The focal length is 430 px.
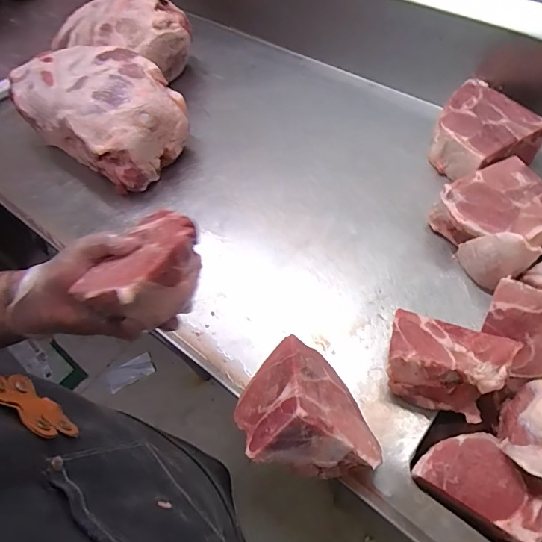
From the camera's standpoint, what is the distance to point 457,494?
1.579 feet

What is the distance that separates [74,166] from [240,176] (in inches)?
14.35

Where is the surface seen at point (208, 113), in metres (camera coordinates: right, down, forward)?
(-0.134, -0.340, 0.918)

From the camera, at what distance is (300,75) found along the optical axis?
3.116 feet

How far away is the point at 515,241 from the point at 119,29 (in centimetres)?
80.8

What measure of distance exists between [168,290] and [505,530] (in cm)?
42.5

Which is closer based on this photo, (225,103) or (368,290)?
(368,290)

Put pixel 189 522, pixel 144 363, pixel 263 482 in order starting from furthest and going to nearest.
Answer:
pixel 144 363 > pixel 263 482 > pixel 189 522

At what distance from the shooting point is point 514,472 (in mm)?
471

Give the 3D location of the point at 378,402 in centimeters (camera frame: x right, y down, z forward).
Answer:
(13.7, 16.6, 54.1)

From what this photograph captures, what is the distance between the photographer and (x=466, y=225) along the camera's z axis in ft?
1.956

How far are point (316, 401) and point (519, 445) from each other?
218 mm

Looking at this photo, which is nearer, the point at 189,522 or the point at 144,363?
the point at 189,522

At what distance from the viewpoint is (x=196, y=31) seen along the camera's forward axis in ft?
3.287

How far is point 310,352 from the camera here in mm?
536

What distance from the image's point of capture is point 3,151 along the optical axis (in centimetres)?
102.2

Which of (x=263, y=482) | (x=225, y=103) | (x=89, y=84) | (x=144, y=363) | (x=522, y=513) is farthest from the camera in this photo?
(x=144, y=363)

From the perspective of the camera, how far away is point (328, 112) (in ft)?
2.887

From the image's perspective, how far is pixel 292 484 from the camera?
1.306 meters

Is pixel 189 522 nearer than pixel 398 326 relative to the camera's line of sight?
Yes

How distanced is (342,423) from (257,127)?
0.647m

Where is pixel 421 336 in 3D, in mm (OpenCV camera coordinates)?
(178, 77, 502)

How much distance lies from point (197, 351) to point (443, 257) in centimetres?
39.4
